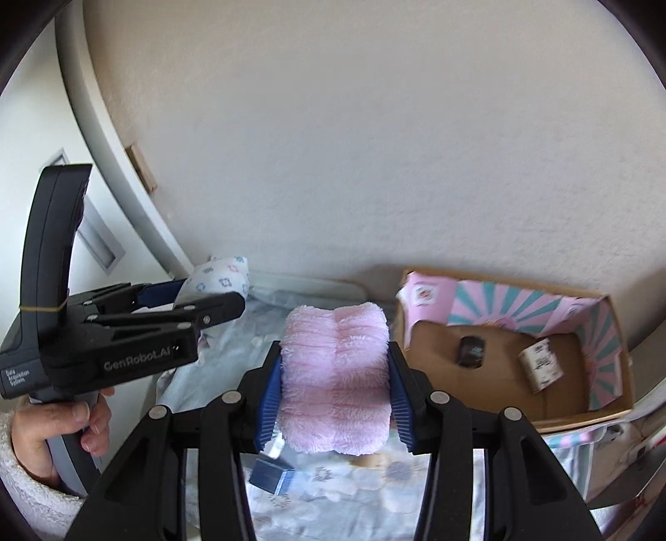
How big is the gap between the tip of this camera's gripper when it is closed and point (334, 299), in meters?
0.255

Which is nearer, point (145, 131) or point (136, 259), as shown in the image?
point (145, 131)

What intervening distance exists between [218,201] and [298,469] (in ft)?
1.168

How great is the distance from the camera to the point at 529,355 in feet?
0.839

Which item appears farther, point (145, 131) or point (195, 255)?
point (195, 255)

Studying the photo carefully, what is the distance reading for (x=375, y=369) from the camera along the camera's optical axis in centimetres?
10.7

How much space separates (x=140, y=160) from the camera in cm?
26.3

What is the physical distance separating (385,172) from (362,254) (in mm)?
118

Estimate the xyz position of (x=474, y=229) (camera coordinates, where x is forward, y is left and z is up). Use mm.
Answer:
(237, -149, 57)

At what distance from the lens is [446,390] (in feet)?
0.900

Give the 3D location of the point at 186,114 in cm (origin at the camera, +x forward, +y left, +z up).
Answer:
(20.6, 16.5, 19.2)

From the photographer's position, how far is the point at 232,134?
8.78 inches

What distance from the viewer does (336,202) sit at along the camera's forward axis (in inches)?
10.47

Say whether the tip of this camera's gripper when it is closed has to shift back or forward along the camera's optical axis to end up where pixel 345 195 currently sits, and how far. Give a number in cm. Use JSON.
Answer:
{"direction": "forward", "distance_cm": 12.6}

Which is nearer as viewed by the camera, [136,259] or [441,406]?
[441,406]

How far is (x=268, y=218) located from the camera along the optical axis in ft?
1.019

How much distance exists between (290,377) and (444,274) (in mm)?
227

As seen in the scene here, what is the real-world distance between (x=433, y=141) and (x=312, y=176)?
12.6 centimetres

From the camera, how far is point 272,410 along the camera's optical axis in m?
0.085

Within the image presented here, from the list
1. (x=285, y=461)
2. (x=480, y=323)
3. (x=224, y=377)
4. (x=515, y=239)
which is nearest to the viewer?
(x=515, y=239)

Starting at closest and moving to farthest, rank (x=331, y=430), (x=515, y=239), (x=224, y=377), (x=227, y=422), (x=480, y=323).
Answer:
(x=227, y=422), (x=331, y=430), (x=515, y=239), (x=480, y=323), (x=224, y=377)

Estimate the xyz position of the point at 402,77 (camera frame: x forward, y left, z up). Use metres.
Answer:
(0.145, -0.054, 0.160)

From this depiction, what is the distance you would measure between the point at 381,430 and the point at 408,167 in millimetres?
209

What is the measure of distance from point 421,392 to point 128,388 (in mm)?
434

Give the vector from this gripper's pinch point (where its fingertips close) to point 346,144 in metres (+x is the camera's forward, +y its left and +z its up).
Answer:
(0.079, -0.011, 0.163)

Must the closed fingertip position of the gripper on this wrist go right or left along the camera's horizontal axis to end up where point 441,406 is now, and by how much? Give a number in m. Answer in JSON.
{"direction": "right", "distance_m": 0.034}

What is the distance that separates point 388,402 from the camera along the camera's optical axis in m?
0.102
